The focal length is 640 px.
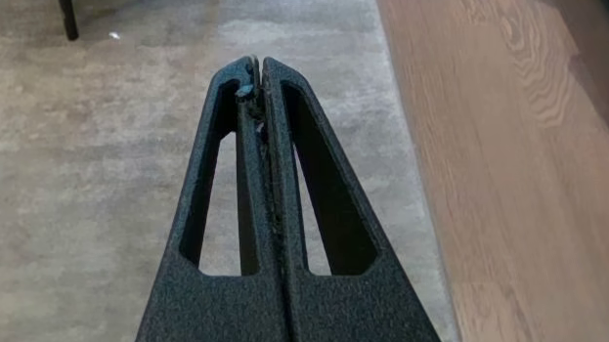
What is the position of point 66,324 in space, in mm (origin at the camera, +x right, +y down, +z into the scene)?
(-429, 279, 1093)

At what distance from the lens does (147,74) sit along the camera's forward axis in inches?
55.31

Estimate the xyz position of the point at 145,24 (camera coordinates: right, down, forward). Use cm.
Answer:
(-39.8, -36.1, 148.4)

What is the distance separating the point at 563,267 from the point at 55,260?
37.15 inches

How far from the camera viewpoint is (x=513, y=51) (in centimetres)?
152.6

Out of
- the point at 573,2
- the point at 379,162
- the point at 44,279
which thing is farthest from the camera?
the point at 573,2

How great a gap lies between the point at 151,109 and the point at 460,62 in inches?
28.34

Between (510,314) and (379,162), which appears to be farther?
(379,162)

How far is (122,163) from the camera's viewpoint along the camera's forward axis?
50.22 inches

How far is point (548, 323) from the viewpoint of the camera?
3.883 ft

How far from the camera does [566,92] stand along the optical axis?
4.821 feet

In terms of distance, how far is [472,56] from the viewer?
59.27 inches

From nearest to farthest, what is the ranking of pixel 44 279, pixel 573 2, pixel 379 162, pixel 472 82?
pixel 44 279 → pixel 379 162 → pixel 472 82 → pixel 573 2

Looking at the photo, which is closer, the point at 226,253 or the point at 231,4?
the point at 226,253

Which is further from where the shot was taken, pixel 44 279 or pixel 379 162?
pixel 379 162

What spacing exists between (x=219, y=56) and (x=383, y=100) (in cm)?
37.5

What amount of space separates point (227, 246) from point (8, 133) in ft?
1.844

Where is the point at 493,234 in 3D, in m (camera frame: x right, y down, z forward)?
(0.346, 0.116, 1.267)

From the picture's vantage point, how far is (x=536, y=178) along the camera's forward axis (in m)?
1.342

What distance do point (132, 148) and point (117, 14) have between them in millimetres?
414

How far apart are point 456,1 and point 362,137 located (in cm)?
49.7

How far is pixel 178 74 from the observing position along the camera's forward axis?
1412mm

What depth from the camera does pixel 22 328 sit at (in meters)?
1.081
